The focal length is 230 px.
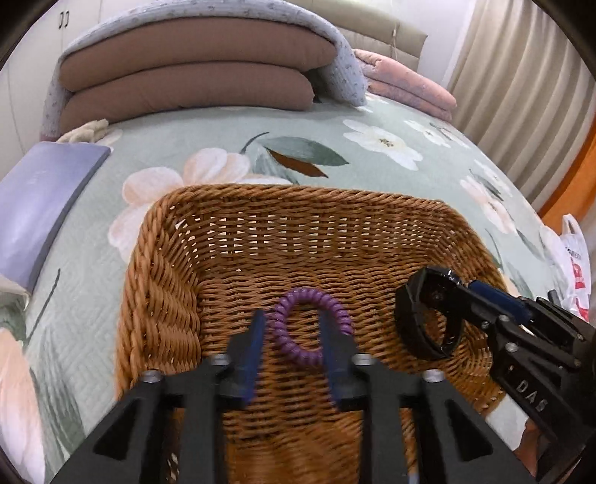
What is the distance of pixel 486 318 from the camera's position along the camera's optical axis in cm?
11.2

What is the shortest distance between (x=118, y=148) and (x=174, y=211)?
285 millimetres

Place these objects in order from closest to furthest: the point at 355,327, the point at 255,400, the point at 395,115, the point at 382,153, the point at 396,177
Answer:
the point at 255,400, the point at 355,327, the point at 396,177, the point at 382,153, the point at 395,115

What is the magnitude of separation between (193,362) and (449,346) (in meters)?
0.17

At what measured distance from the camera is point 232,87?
14.97 inches

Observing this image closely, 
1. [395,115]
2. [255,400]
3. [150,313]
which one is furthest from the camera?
[395,115]

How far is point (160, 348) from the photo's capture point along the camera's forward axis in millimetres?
89

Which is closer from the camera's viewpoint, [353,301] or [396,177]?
[353,301]

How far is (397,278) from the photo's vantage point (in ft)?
0.63

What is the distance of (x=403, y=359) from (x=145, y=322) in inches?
6.53

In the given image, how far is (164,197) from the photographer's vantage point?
0.13 metres

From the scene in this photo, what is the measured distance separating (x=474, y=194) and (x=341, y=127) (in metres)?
0.34

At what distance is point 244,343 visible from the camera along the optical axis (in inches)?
3.37

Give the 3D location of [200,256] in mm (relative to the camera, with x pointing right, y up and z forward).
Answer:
(-70, -10, 157)

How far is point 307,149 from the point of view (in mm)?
337

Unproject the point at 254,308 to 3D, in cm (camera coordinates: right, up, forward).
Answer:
(-2.9, -4.5, 15.1)

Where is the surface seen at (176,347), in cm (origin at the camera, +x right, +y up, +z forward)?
(-6.6, -5.7, 10.5)

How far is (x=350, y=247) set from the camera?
19.1 cm

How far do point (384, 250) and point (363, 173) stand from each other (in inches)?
6.58

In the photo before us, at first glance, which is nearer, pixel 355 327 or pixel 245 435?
pixel 245 435

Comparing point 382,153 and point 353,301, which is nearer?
point 353,301

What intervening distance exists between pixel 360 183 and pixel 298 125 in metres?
0.19

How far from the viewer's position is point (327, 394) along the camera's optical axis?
122 millimetres
